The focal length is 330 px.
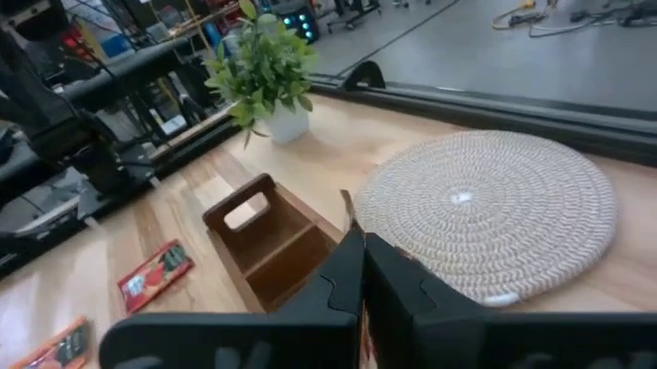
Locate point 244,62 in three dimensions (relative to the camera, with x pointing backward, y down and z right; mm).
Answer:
(-432, -162, -110)

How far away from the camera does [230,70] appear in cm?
44.0

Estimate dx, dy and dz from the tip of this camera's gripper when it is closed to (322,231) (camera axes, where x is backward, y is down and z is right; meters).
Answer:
(-0.132, 0.013, -0.016)

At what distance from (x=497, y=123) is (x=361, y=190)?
15.0cm

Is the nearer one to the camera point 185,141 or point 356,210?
point 356,210

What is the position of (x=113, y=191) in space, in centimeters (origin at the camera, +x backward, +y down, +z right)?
(-52.3, 0.7, -34.1)

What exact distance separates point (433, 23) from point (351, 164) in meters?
3.69

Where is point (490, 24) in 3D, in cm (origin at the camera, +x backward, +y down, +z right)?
(-292.5, -143.9, 141.6)

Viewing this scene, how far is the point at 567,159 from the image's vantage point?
0.27 m

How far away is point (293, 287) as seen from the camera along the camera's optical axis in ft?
0.85

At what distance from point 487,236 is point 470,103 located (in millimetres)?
186

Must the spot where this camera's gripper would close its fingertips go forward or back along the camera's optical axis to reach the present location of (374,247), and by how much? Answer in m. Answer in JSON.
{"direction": "back", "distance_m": 0.018}

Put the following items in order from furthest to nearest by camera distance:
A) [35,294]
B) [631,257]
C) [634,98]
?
[634,98] > [35,294] > [631,257]

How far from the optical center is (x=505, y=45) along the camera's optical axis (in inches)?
97.91

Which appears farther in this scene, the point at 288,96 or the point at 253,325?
the point at 288,96

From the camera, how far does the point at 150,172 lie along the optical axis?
530 mm

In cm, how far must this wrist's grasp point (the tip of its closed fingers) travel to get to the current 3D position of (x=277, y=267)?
14.9

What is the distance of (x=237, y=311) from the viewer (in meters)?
0.28

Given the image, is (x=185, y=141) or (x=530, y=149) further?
(x=185, y=141)

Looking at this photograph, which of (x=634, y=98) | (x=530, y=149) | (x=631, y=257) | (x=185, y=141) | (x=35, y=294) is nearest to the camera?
(x=631, y=257)

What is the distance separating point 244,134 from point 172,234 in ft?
0.76

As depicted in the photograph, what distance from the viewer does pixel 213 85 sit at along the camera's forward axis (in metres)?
0.44

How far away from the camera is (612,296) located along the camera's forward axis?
18.6 centimetres

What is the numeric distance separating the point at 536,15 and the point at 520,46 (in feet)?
1.77

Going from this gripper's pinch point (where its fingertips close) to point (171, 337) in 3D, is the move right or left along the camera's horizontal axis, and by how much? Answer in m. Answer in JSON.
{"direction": "left", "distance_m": 0.028}

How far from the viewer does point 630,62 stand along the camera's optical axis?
5.894 feet

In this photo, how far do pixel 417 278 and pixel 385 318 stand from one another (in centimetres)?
1.4
